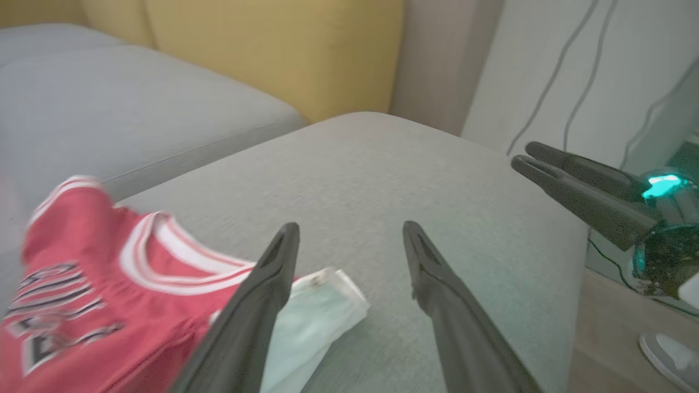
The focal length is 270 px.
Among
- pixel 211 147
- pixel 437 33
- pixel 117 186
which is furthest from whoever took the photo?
pixel 437 33

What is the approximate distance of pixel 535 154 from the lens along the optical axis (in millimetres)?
223

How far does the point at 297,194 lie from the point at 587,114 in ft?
3.213

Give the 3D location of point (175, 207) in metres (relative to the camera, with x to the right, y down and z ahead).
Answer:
(-0.202, -0.002, 0.305)

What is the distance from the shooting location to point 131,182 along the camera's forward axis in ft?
1.441

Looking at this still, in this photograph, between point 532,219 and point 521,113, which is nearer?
point 532,219

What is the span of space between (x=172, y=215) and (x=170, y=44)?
125.6 cm

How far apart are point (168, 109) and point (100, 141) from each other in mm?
146

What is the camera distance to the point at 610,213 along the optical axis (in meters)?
0.154

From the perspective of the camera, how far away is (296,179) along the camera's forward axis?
358 mm

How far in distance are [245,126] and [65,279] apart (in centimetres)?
43.4

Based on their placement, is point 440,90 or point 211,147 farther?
point 440,90

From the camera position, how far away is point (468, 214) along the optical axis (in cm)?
34.1

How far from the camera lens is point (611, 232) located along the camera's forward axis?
0.156 meters

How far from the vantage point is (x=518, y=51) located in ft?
2.774

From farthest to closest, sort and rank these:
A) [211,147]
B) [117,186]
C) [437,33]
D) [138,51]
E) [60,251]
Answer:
[138,51] → [437,33] → [211,147] → [117,186] → [60,251]

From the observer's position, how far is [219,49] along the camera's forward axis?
0.931 meters

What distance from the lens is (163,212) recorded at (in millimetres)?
290

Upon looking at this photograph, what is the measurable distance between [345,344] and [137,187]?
1.484ft

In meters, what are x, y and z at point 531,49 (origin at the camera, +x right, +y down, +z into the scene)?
(0.576, -0.510, 0.824)

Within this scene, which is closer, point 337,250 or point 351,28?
point 337,250

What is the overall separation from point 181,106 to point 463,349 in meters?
0.700

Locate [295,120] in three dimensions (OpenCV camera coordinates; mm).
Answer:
(-135, -220, 664)
